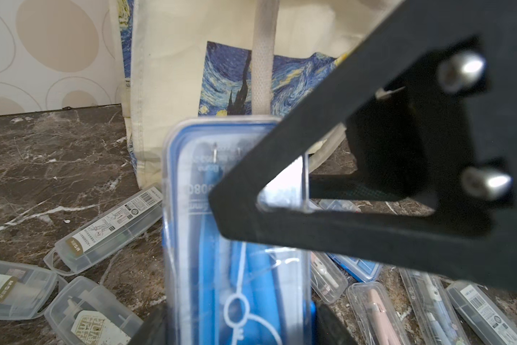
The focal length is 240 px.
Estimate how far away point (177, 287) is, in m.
0.078
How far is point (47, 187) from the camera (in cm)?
30.8
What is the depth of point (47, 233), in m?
0.272
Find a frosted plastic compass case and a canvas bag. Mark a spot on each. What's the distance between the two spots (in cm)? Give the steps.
Frosted plastic compass case: pixel (236, 285), depth: about 7.8 cm
Canvas bag: pixel (200, 9), depth: about 17.9 cm
Gap in the image plane: about 15.3 cm
Depth gap = 17.9 - 7.8 = 10.1 cm
Distance = sqrt(gap in the image plane^2 + depth gap^2) = sqrt(15.3^2 + 10.1^2) = 18.3 cm
